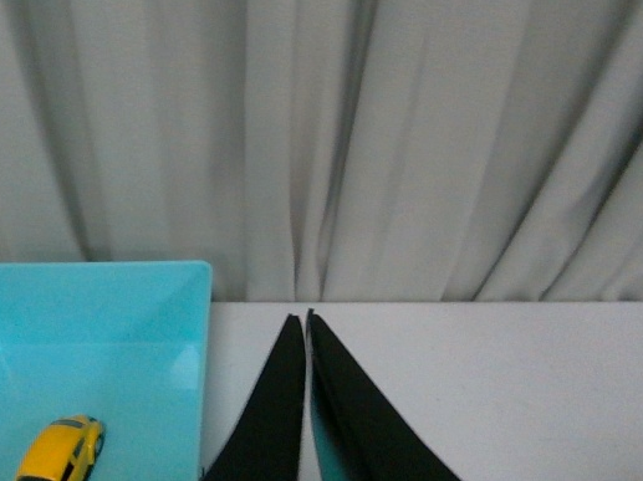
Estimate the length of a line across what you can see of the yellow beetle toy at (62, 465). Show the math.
True size ≈ 5.0 cm
Opposite edges: (29, 450), (86, 477)
Size in pixels = √((86 − 29)² + (477 − 450)²) = 63 px
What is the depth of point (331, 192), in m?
0.485
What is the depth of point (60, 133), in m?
0.446
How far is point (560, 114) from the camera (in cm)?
44.4
